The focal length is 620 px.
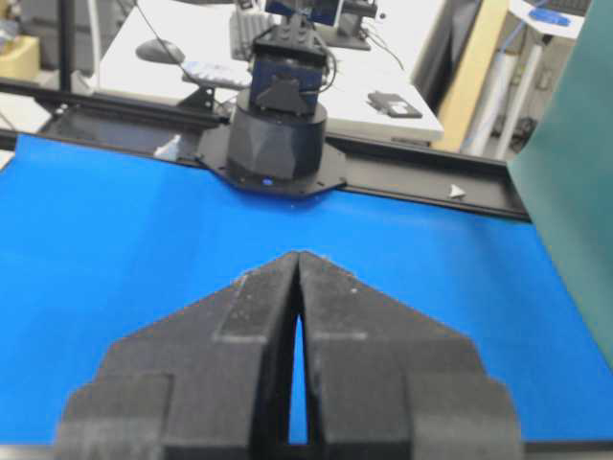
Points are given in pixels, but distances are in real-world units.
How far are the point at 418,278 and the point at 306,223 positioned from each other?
0.145m

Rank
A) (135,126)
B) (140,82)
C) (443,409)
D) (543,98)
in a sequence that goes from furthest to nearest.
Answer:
(543,98) > (140,82) > (135,126) > (443,409)

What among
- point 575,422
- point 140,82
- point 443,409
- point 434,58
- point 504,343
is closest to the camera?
point 443,409

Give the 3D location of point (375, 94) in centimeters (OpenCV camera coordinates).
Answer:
(14.7, -29.1, 125.6)

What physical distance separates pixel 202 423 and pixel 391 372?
0.025 m

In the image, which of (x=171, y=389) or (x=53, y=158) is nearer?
(x=171, y=389)

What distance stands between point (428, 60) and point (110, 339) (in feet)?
6.727

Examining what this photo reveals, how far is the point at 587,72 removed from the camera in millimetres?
792

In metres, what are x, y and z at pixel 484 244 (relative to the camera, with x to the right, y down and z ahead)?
(0.226, 0.008, 0.777)

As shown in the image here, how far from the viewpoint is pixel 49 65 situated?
9.498 feet

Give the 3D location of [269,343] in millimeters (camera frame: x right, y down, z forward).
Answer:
(-5, 16, 95)

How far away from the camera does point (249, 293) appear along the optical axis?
4.60 inches

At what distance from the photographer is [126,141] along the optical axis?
0.838 metres

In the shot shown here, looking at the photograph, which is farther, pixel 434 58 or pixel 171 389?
pixel 434 58

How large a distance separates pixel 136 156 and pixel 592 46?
1.953 ft

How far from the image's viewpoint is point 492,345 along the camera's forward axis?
0.614 m

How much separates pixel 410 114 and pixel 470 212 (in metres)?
0.411

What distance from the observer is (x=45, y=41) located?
282.8 centimetres

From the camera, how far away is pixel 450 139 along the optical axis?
94.56 inches

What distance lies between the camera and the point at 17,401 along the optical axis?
451mm

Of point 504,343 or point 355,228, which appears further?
point 355,228

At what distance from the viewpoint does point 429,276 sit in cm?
69.5

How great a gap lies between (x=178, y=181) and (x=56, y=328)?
284 millimetres
